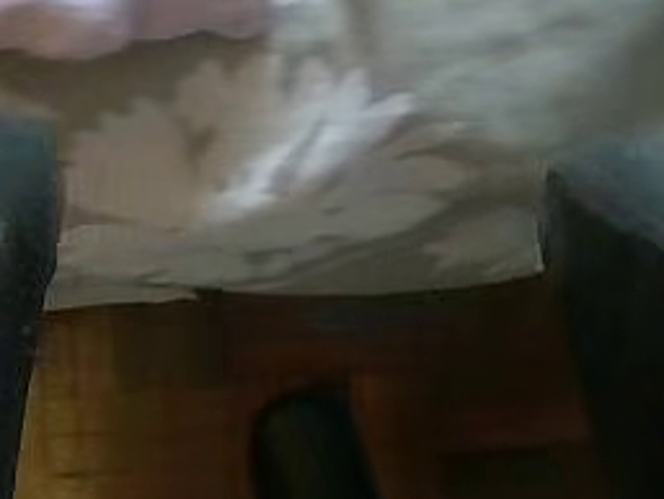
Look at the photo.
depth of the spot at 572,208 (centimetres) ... 9.9
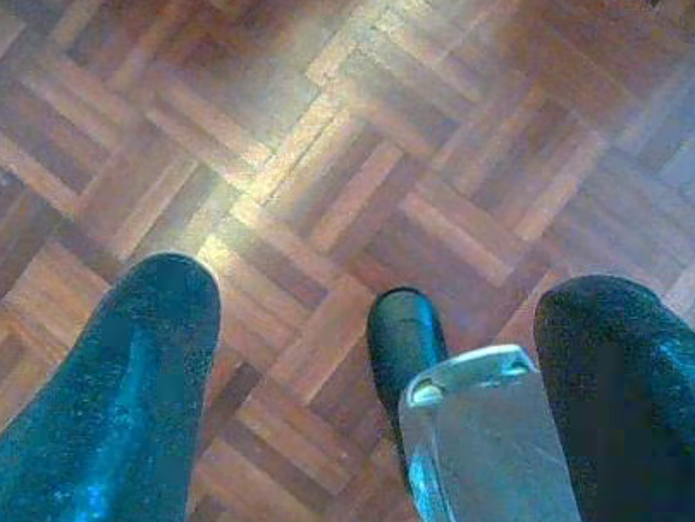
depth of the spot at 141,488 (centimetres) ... 6.3
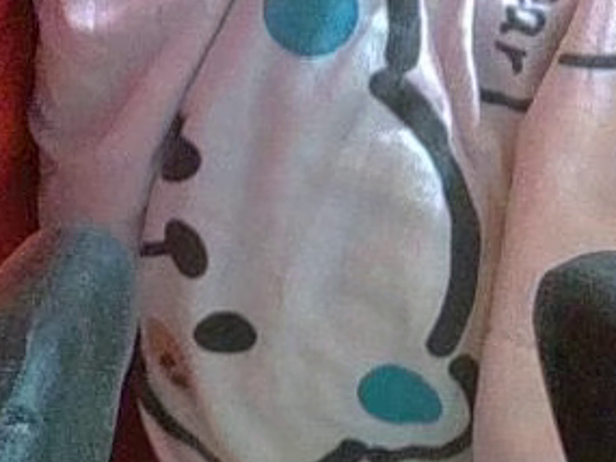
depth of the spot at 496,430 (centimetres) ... 26.6
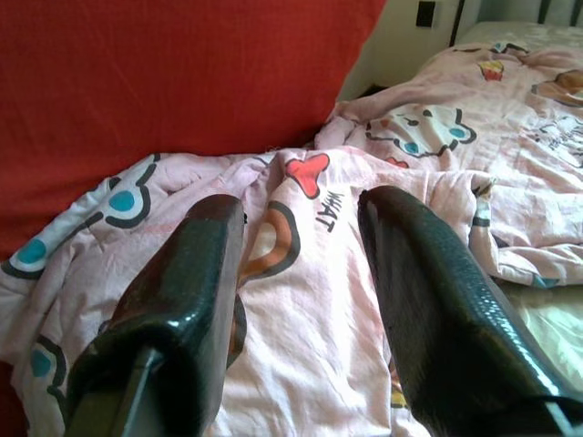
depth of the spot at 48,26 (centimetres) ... 26.3
